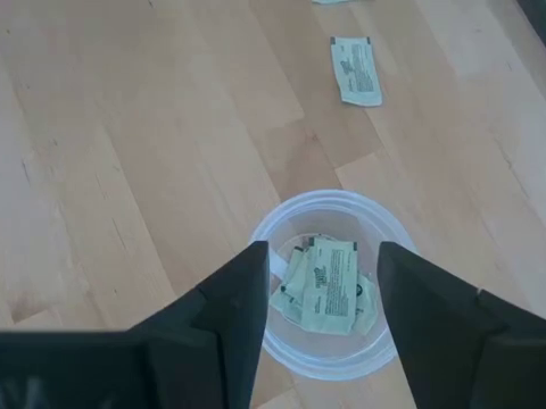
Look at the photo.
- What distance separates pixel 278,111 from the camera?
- 28.3 centimeters
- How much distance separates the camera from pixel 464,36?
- 32.1 centimeters
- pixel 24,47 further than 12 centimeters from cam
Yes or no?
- yes
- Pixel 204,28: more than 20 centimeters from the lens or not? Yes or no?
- yes
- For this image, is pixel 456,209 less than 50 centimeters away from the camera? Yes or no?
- yes
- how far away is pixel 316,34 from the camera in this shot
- 30.2 centimeters
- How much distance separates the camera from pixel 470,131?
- 30.1 centimeters
